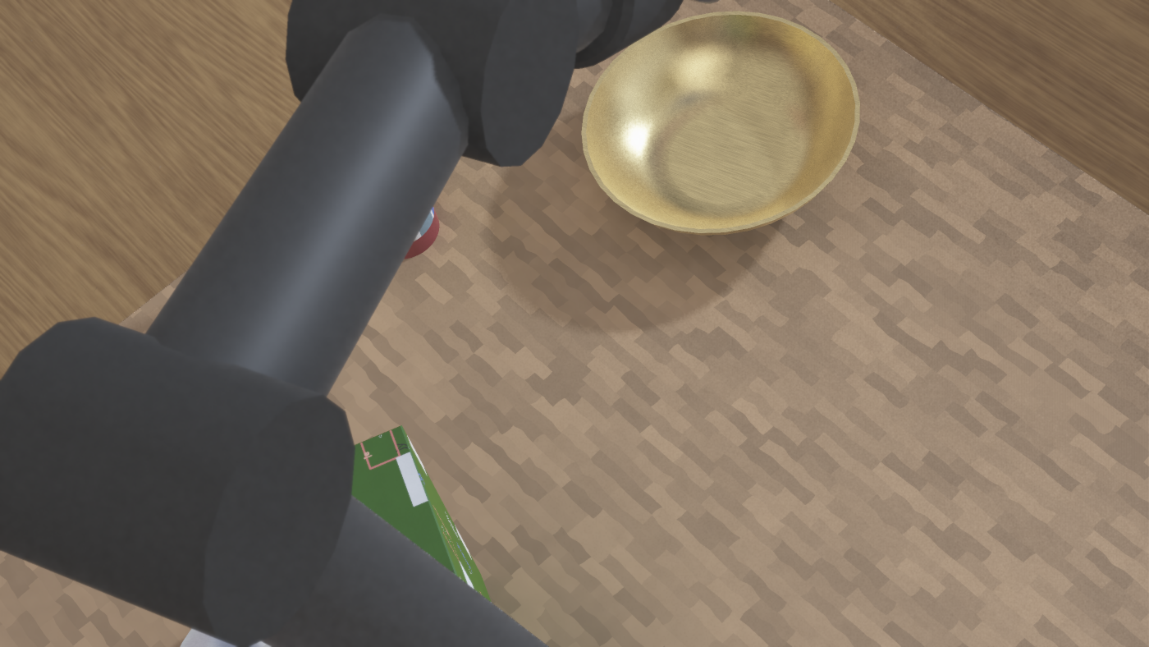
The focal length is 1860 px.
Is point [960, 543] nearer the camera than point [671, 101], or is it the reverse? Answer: Point [960, 543].
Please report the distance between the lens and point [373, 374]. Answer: Maybe 116.4 cm.
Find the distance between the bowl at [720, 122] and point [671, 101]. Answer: It's about 3.6 cm.
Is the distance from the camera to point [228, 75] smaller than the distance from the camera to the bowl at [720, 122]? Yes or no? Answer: No
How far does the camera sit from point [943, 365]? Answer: Roughly 109.5 cm.
